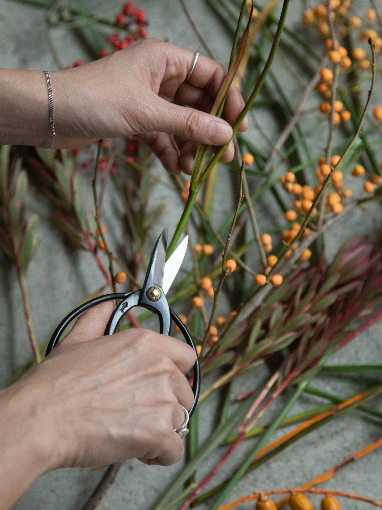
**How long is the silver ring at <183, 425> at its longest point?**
22 millimeters

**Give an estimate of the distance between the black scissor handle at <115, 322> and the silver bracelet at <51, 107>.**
175 millimeters

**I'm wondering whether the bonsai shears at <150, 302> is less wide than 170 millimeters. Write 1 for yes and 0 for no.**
1

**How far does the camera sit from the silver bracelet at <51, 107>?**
502 millimeters

